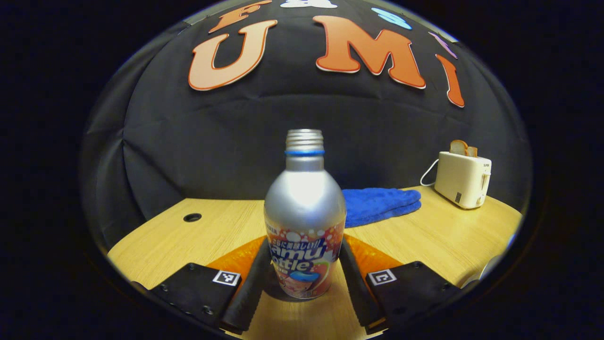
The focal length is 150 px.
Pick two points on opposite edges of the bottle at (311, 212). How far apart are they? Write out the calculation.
Physical size ≈ 5.5 cm
Edge pixels: (264, 218), (345, 208)
Apparent size = √((345 - 264)² + (218 - 208)²) = 82 px
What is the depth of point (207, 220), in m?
0.28
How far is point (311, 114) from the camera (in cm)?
33.3
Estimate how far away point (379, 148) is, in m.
0.37
